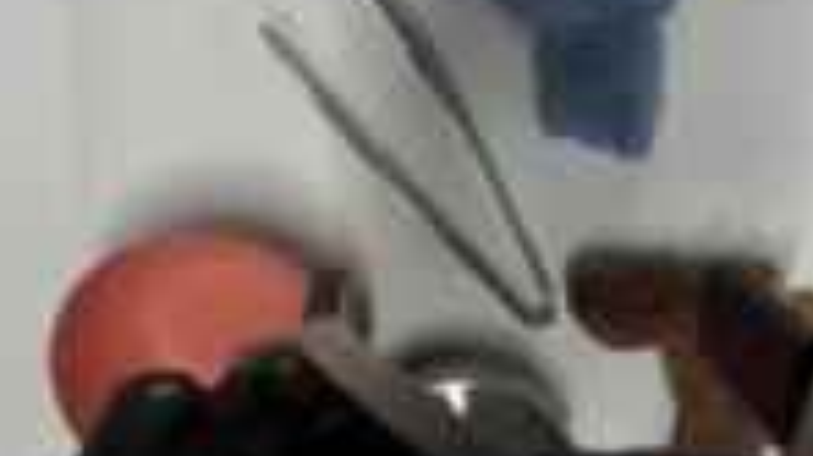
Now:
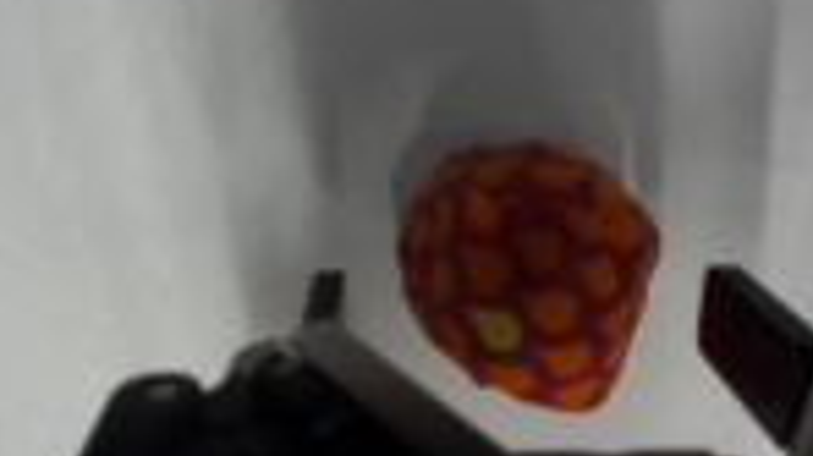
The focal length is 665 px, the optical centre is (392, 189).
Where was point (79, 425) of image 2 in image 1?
out of view
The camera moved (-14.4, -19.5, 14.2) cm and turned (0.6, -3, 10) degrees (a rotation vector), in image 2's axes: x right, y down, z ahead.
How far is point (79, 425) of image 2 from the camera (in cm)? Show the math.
In image 1: out of view, so can't triangulate
Depth by eye ≈ 22.2 cm
